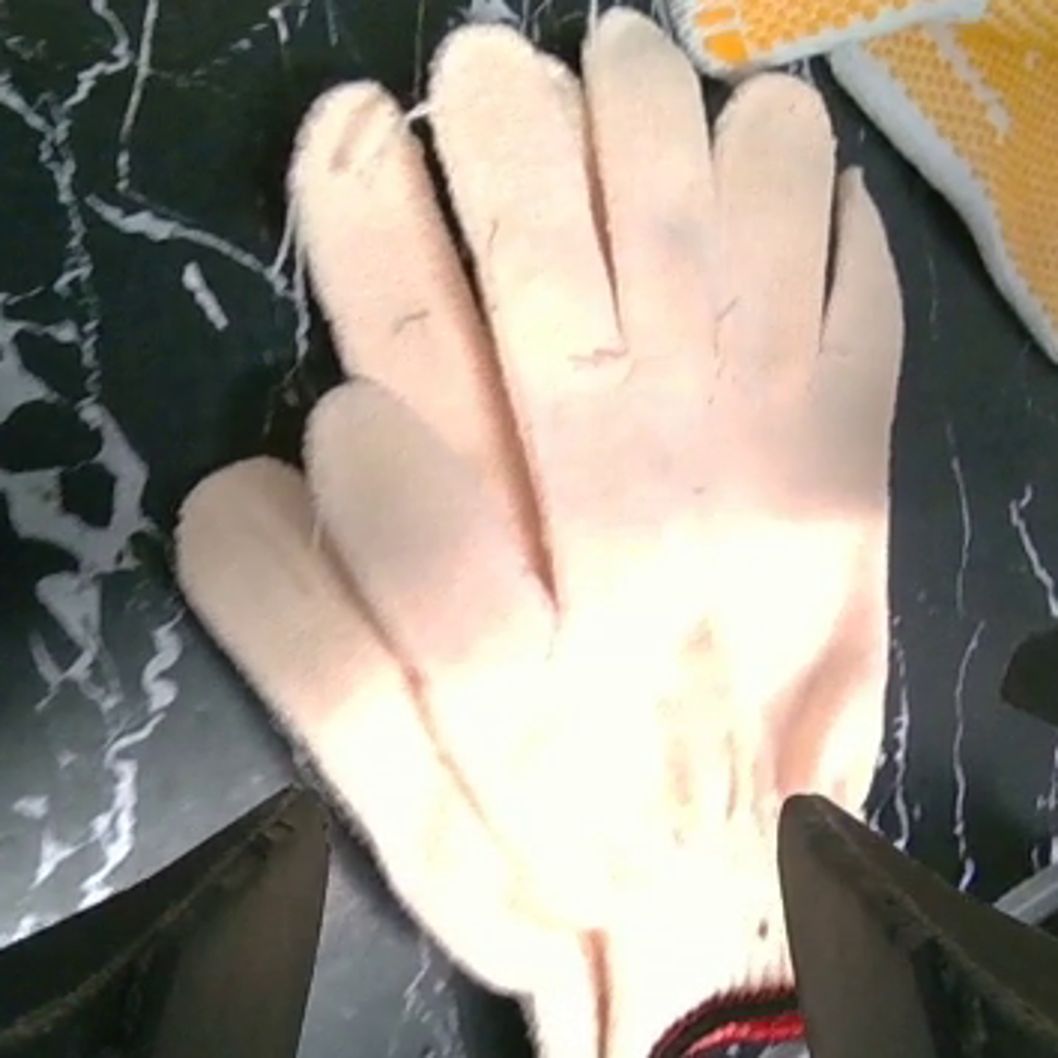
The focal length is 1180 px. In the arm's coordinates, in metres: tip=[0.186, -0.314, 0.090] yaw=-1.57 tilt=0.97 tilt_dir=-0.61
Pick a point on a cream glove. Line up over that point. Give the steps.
Cream glove: at (611, 542)
Spot straight below the gripper: (310, 744)
Error right in the picture ≈ 0.062 m
Error up in the picture ≈ 0.033 m
Picture right, in the arm's axes = (cos(yaw), sin(yaw)) = (cos(-1.57), sin(-1.57)) = (0.001, -1.000)
Picture up, in the arm's axes = (-sin(yaw), cos(yaw)) = (1.000, 0.001)
Move = error right × picture right + error up × picture up = 0.062 × (0.001, -1.000) + 0.033 × (1.000, 0.001) = (0.033, -0.062) m
Goal = tip + move = (0.186, -0.314) + (0.033, -0.062) = (0.219, -0.376) m
Length of the move = √(0.033² + (-0.062)²) = 0.070 m
Lined up before moving (within 0.02 m)? 0.070 ≥ 0.02, so no
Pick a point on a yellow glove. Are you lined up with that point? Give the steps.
Yellow glove: at (1032, 97)
Spot straight below the gripper: (310, 744)
Error right in the picture ≈ 0.211 m
Error up in the picture ≈ 0.150 m
Picture right, in the arm's axes = (cos(yaw), sin(yaw)) = (cos(-1.57), sin(-1.57)) = (0.001, -1.000)
Picture up, in the arm's axes = (-sin(yaw), cos(yaw)) = (1.000, 0.001)
Move = error right × picture right + error up × picture up = 0.211 × (0.001, -1.000) + 0.150 × (1.000, 0.001) = (0.150, -0.211) m
Goal = tip + move = (0.186, -0.314) + (0.150, -0.211) = (0.336, -0.525) m
Length of the move = √(0.150² + (-0.211)²) = 0.259 m
Lined up (within 0.02 m)? 0.259 ≥ 0.02, so no
